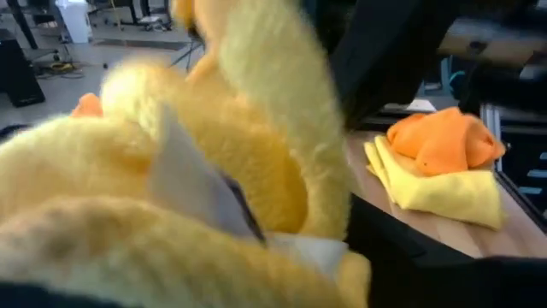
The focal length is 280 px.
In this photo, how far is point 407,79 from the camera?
0.105 metres

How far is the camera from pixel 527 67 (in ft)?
0.352

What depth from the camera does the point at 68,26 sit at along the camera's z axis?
444.9 centimetres

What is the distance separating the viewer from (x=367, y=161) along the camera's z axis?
0.470m

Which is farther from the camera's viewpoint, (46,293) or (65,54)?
(65,54)

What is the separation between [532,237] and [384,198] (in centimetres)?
17.7

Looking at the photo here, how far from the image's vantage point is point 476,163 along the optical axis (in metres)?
0.362

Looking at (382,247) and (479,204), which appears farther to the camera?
(479,204)

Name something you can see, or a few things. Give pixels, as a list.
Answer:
- cloth [256,162]

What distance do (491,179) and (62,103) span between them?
3.489 m

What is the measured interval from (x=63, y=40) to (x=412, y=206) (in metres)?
5.913

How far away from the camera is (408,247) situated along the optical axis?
63 millimetres

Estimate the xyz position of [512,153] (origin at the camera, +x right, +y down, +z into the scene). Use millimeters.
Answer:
(474, -6, 548)

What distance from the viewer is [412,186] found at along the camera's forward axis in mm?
366

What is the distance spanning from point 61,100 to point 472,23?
11.841 ft

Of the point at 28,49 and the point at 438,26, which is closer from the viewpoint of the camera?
the point at 438,26

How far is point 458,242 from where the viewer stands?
333mm

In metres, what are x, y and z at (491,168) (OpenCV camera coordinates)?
(0.286, 0.015, 0.361)
